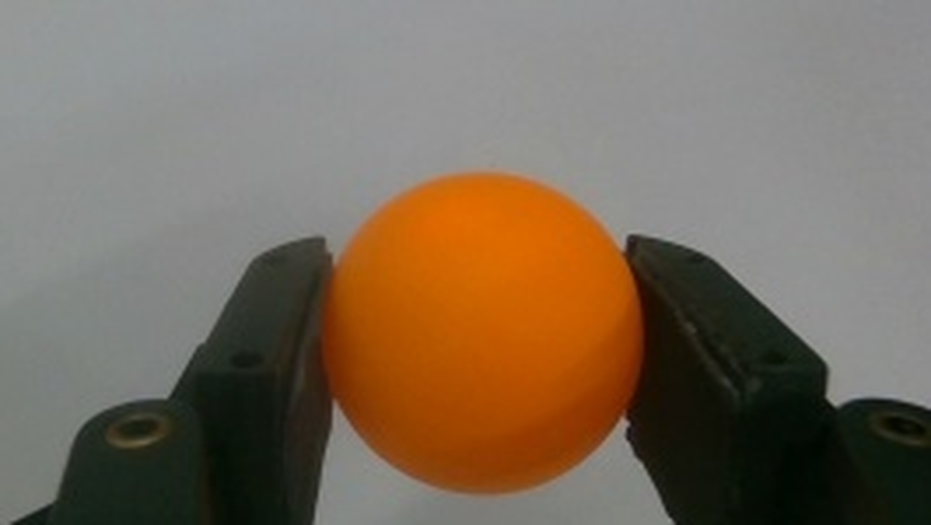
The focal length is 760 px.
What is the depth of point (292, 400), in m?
0.075
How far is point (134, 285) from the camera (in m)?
0.204
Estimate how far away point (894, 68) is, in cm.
33.2
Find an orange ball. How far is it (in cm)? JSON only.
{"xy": [481, 337], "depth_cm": 6.9}
